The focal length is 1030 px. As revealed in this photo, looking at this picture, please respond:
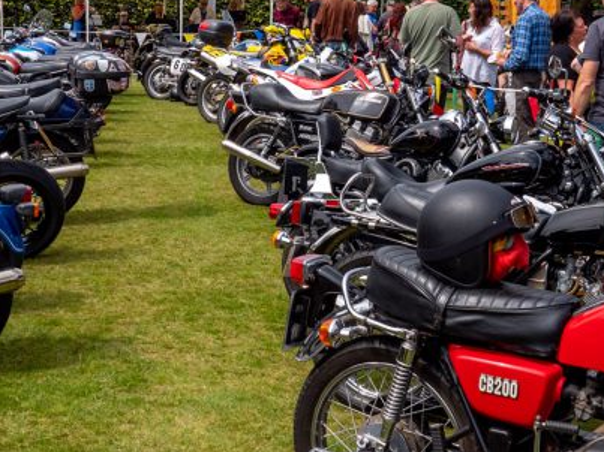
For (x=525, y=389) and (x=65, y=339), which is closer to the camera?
(x=525, y=389)

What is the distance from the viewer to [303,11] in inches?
781

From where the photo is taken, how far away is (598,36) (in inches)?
247

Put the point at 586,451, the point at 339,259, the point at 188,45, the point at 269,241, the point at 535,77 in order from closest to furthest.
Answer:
the point at 586,451
the point at 339,259
the point at 269,241
the point at 535,77
the point at 188,45

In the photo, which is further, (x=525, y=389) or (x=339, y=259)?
(x=339, y=259)

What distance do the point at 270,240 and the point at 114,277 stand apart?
135 cm

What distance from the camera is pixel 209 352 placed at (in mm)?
5044

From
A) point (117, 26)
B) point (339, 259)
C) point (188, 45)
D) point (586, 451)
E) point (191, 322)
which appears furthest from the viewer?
point (117, 26)

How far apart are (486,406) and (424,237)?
0.49 meters

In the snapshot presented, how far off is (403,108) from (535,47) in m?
2.00

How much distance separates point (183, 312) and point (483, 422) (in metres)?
2.97

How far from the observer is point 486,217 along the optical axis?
288cm

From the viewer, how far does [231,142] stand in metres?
7.83

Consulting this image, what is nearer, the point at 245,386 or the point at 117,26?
the point at 245,386

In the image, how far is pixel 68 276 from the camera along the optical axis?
6246mm

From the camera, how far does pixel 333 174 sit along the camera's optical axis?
497 centimetres

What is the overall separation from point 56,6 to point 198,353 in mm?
21045

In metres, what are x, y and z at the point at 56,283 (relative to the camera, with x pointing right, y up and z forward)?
(-1.44, -0.33, 6.10)

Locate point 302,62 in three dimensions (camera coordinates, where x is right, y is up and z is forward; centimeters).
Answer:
(0, 148, 922)

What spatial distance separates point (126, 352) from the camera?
5.02 metres

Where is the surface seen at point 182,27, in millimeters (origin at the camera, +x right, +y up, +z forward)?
(-2423, 4015, 20625)

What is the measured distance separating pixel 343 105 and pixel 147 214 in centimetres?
185

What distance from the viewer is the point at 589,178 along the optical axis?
15.6 feet
